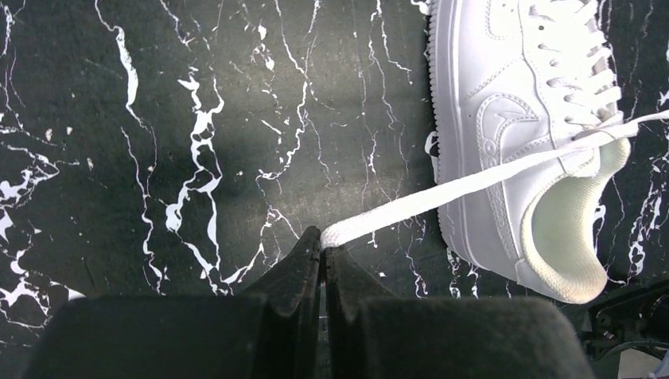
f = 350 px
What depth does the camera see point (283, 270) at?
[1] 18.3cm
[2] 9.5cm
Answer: [2]
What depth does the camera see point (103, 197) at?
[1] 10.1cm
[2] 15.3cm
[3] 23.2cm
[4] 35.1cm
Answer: [3]
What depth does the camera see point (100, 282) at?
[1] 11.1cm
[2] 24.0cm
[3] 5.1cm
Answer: [2]
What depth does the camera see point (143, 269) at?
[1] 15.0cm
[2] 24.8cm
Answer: [2]
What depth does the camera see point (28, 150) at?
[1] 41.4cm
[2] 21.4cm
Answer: [2]
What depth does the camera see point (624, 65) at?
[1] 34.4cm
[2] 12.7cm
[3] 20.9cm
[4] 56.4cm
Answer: [1]
